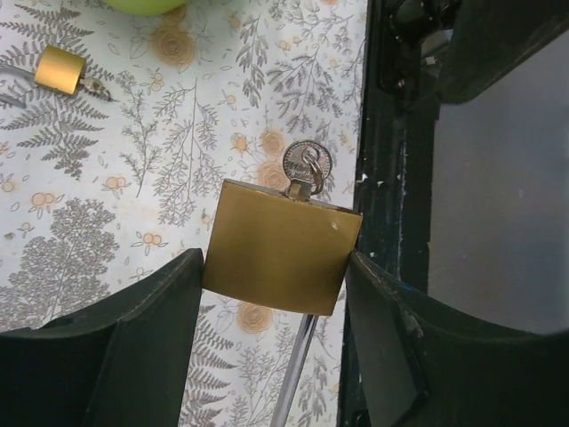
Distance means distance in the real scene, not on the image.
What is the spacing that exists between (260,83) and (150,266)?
0.752ft

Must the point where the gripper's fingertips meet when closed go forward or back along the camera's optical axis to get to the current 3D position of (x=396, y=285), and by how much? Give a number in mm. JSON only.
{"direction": "back", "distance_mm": 47}

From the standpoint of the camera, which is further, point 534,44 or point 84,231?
point 84,231

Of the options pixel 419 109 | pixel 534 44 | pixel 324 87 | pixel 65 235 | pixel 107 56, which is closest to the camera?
pixel 534 44

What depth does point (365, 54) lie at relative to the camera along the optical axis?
0.456m

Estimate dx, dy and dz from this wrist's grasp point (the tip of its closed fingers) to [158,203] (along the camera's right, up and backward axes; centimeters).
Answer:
(-11.3, 3.1, -18.7)

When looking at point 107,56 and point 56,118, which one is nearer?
point 56,118

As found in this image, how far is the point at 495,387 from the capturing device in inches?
2.07

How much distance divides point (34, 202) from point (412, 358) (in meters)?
0.326

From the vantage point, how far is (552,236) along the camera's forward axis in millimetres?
607

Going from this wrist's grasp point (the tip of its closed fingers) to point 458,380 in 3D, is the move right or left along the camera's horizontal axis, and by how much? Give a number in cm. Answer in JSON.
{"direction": "right", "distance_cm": 3.2}

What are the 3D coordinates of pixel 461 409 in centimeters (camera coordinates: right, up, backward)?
(3.3, -3.4, -6.1)

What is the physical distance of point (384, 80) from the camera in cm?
46.4

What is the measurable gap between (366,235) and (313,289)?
314mm

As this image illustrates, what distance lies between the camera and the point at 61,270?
0.983ft

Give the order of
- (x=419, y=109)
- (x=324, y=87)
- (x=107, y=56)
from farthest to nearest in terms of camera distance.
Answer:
(x=419, y=109) → (x=324, y=87) → (x=107, y=56)

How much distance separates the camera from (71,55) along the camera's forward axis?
0.995ft

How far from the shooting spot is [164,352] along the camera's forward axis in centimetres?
9.9

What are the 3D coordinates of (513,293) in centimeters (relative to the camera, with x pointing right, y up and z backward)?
(37.6, -12.2, -55.0)

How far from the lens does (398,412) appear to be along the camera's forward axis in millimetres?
84

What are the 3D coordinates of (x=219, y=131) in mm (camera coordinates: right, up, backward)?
(-61, 90, -367)

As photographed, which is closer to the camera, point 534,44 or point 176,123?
point 534,44

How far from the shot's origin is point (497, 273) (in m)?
0.537

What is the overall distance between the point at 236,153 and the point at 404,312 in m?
0.312

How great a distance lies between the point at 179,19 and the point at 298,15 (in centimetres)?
14.6

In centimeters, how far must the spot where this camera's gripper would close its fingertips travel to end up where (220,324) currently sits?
23.0

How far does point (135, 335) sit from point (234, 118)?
324 millimetres
